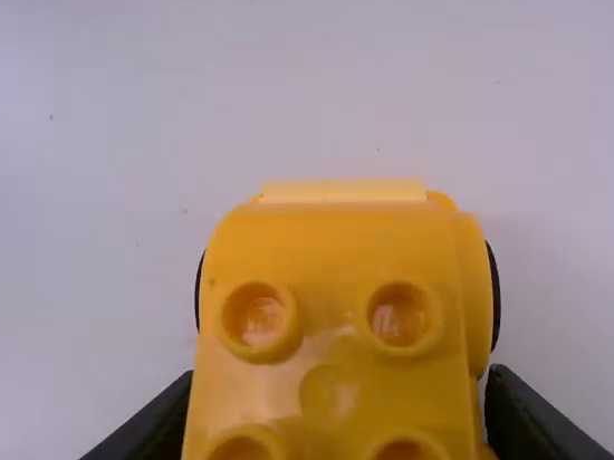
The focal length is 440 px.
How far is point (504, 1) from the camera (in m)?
0.156
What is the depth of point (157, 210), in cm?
13.0
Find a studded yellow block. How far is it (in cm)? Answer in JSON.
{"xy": [347, 298], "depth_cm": 6.5}
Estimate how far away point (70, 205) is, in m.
0.132
